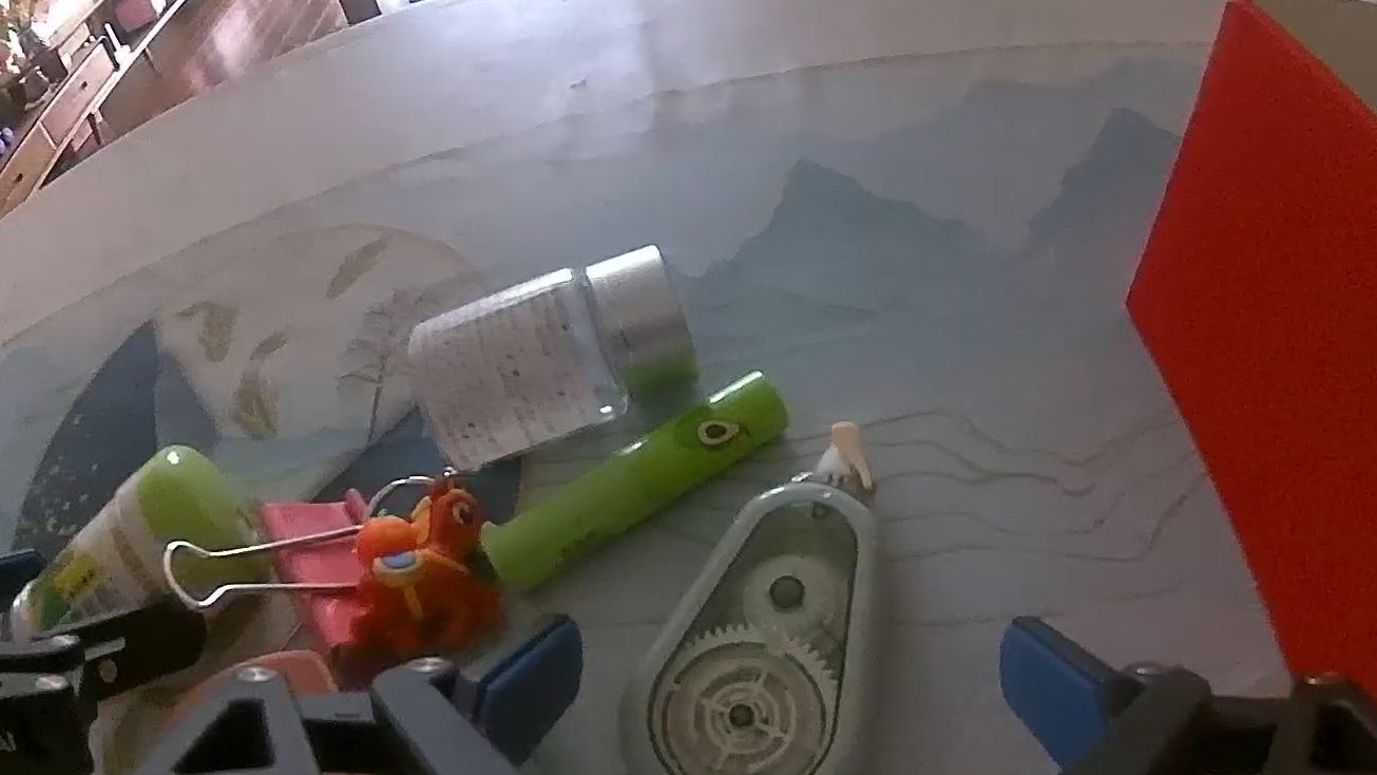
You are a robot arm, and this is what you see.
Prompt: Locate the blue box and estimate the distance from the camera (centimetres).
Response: I can't spot any blue box.

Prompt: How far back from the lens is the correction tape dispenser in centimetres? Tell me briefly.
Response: Somewhere near 15.8cm.

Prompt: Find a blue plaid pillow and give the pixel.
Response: I can't see the blue plaid pillow here.

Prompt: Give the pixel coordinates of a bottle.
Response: <548, 367>

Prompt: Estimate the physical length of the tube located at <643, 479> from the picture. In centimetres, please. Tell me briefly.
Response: About 7.9cm.

